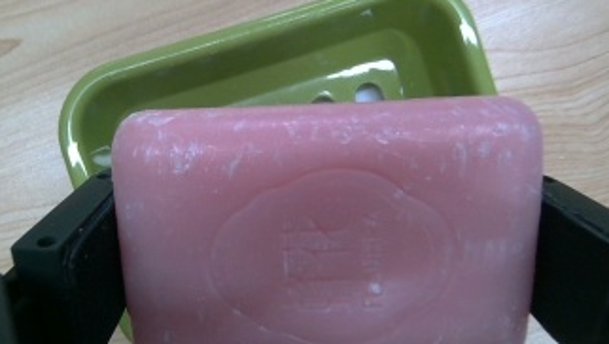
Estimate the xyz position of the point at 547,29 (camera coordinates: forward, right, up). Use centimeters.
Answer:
(16.7, 9.4, 5.6)

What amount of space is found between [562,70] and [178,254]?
165mm

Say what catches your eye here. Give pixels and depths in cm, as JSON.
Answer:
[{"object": "pink soap bar", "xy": [328, 237], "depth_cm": 7.3}, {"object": "green soap dish", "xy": [271, 57], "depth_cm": 13.3}]

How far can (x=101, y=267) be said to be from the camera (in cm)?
7.3

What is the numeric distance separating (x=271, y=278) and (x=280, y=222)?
0.011m

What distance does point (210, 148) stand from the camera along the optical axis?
6.9 centimetres

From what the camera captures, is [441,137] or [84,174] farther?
[84,174]

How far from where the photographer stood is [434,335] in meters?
0.078

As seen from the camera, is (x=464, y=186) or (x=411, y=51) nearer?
(x=464, y=186)

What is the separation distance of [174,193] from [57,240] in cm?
2.0

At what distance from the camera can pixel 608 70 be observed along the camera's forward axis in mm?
170

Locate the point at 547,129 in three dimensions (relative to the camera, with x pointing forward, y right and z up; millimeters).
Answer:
(167, 94, 16)

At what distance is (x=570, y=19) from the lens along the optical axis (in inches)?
6.63

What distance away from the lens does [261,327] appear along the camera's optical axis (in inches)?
2.98

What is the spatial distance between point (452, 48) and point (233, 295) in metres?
0.099

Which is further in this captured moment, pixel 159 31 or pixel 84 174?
pixel 159 31

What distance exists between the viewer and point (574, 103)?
0.551 feet

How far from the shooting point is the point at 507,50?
165mm
